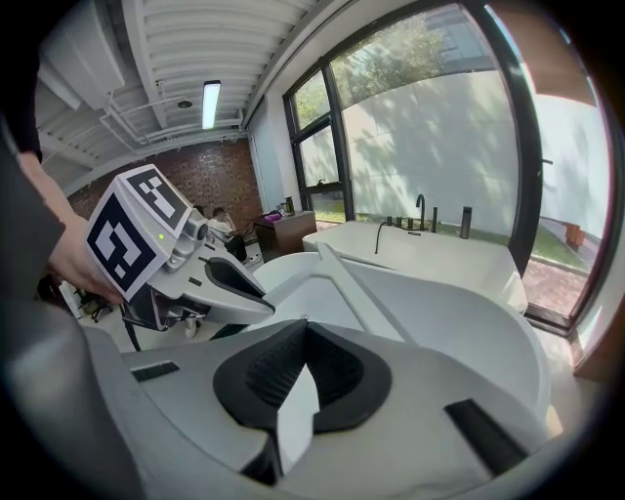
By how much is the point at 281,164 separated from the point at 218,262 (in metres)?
2.365

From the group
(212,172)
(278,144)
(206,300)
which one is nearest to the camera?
(206,300)

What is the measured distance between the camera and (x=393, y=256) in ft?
2.394

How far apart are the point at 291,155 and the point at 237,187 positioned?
144.9 centimetres

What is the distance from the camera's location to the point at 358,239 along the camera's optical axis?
3.336 ft

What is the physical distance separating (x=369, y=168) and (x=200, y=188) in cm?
310.9

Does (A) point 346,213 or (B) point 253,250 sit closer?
(A) point 346,213

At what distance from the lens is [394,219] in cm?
120.0

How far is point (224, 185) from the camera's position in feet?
8.836

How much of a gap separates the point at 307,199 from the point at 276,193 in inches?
23.56

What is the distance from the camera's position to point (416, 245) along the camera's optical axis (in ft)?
2.655

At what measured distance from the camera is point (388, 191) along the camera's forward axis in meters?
1.205

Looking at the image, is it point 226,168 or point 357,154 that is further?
point 226,168

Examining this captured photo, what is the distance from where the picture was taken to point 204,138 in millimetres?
2263

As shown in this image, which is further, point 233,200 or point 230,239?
point 233,200

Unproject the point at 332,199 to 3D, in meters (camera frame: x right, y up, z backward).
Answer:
(0.260, 0.604, -1.805)

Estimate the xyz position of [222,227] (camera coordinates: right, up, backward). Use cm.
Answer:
(-136.3, 31.0, -203.1)

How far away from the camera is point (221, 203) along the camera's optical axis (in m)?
2.741

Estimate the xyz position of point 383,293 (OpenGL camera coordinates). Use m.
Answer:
(0.317, -0.205, -0.604)

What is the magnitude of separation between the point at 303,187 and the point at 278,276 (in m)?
1.698

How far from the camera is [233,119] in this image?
227.2 centimetres

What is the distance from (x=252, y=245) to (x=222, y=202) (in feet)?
3.703

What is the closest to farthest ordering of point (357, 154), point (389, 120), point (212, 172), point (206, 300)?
point (206, 300) → point (389, 120) → point (357, 154) → point (212, 172)
